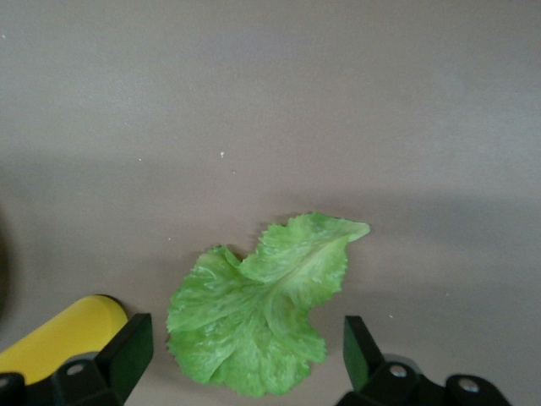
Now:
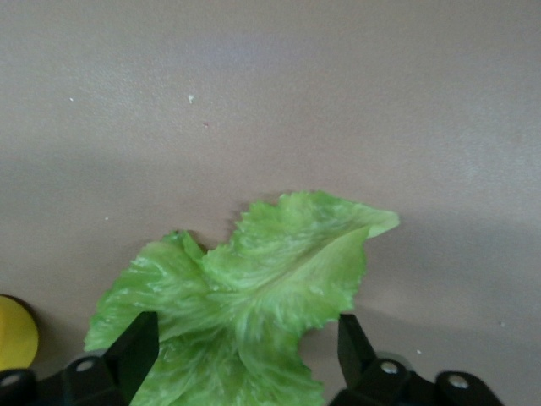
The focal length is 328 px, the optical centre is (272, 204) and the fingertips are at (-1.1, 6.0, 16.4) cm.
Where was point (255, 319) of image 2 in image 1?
[277, 302]
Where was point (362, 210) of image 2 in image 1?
[344, 223]
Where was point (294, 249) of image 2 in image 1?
[300, 253]
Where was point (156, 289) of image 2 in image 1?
[210, 287]
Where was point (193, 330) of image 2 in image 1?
[235, 312]
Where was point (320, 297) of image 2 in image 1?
[320, 284]
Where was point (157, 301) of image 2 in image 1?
[212, 295]
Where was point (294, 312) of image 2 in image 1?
[303, 295]
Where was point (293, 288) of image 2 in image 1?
[301, 280]
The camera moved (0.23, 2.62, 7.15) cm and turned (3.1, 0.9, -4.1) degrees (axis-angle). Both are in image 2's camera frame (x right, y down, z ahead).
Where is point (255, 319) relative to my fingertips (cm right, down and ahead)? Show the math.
Same point in image 1: (277, 302)
Lens distortion: small
With the camera's turn undone = (277, 302) rotated by (-3.1, -0.9, 4.1) degrees = (264, 322)
Parallax in x = 264 - 255 = 9 px, too small to triangulate
Estimated depth ≈ 15.1 cm
Right of the camera = (x - centre x) × depth / focal length = (255 - 272) × 15.1 / 328 = -0.8 cm
Down from the camera = (y - centre y) × depth / focal length = (319 - 204) × 15.1 / 328 = 5.3 cm
Offset = (right, down, depth) - fingertips = (-0.8, 5.3, 15.1) - (-1.1, 6.0, 16.4) = (0.3, -0.7, -1.3) cm
Between the fingers? yes
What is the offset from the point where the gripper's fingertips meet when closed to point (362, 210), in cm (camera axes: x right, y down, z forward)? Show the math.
Same point in image 1: (344, 223)
Lens distortion: small
With the camera's turn undone = (344, 223) rotated by (-3.1, -0.9, 4.1) degrees = (337, 246)
Parallax in y = 246 - 210 = 36 px
Pixels from centre = 246 - 204 = 42 px
Depth = (focal length × move down - pixels from centre × move ahead) / parallax = (328 × 2.62 - 42 × 7.15) / 36 = (859.36 - 300.3) / 36 = 559.06 / 36 = 15.5 cm
Right of the camera = (x - centre x) × depth / focal length = (362 - 272) × 15.5 / 328 = 4.3 cm
Down from the camera = (y - centre y) × depth / focal length = (210 - 204) × 15.5 / 328 = 0.3 cm
Offset = (right, down, depth) - fingertips = (4.3, 0.3, 15.5) - (-1.1, 6.0, 16.4) = (5.4, -5.7, -0.9) cm
Between the fingers? no
